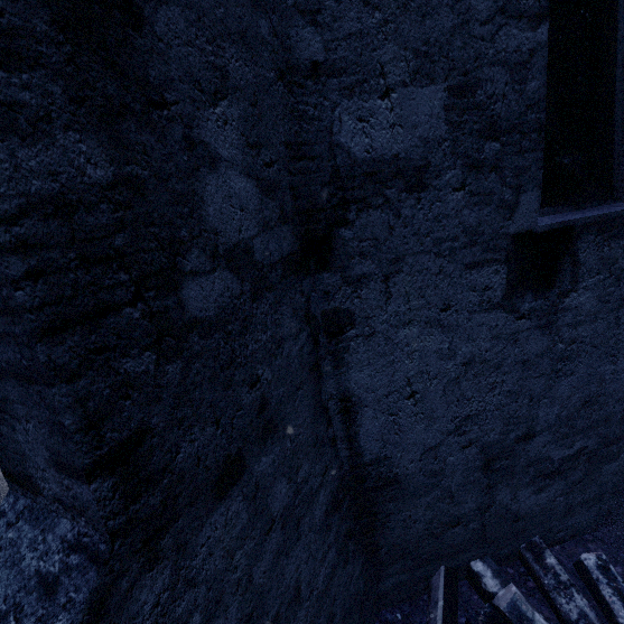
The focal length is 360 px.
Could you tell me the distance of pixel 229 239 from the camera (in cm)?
142

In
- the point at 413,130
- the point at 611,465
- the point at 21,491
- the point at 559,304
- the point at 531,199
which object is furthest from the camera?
the point at 611,465

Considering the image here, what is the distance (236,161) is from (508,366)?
220 centimetres

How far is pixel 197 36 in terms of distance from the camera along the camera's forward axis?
50.9 inches

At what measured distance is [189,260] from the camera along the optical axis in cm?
123

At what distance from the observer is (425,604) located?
2.80 m

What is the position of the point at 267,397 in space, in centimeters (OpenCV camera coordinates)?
(-20, 39, 161)

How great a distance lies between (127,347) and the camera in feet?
3.31

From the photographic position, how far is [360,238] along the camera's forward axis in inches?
80.7

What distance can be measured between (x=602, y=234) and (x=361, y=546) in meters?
2.73

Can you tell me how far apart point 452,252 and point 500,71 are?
0.99 meters

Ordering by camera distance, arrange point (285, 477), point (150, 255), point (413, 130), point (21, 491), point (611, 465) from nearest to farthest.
point (150, 255) < point (21, 491) < point (285, 477) < point (413, 130) < point (611, 465)

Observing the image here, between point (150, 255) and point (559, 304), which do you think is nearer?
point (150, 255)

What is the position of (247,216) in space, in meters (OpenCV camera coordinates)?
(-0.27, -0.40, 1.52)

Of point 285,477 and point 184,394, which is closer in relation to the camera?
point 184,394

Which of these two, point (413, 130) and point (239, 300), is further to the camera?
point (413, 130)

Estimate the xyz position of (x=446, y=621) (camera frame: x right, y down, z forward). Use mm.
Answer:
(966, 2222, 2482)

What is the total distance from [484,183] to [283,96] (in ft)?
4.06

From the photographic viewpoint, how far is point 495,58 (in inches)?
77.6

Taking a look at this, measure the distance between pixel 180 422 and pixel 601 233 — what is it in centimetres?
279

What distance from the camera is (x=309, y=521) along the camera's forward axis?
1.96 meters

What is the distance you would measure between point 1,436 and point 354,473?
77.3 inches

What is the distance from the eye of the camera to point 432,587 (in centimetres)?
276
